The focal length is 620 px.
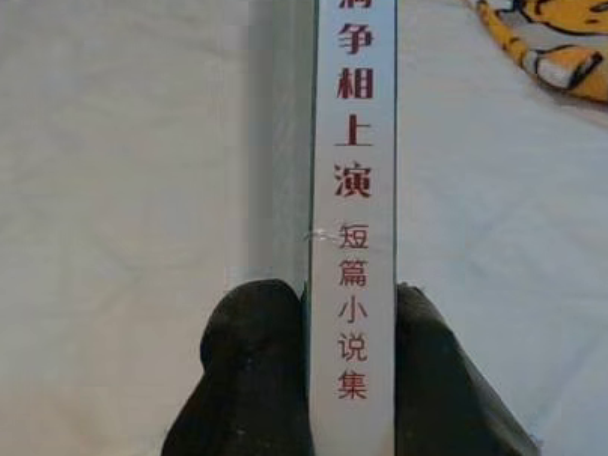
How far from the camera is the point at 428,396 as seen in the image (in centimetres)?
6.6

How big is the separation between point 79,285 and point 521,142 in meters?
0.35

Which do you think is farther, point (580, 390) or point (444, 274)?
point (444, 274)

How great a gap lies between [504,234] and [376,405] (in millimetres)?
368

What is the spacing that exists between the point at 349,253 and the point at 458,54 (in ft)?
1.92

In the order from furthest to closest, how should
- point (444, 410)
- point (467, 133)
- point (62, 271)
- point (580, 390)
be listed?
point (467, 133) > point (62, 271) > point (580, 390) > point (444, 410)

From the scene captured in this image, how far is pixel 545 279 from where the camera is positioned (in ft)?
1.24

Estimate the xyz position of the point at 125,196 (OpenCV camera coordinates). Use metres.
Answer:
(-0.148, -0.025, 0.510)

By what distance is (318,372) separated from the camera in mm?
68

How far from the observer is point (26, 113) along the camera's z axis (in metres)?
0.67

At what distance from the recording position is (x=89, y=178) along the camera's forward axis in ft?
1.78

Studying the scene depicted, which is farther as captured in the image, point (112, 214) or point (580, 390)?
point (112, 214)

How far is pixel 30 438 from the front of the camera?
0.34 m

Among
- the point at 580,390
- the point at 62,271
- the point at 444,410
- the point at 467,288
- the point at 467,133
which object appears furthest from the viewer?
the point at 467,133

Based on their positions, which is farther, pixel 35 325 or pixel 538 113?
pixel 538 113

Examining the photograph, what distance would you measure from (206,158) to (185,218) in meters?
0.09

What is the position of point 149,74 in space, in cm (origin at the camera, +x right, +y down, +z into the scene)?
(-17.4, -17.2, 70.1)

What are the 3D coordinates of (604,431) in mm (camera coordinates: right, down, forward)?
(150, 102, 308)

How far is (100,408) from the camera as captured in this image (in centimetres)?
34.6

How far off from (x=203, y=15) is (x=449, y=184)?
0.49 meters

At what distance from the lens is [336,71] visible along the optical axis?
7.9 cm

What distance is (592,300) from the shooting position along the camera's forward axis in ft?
1.19
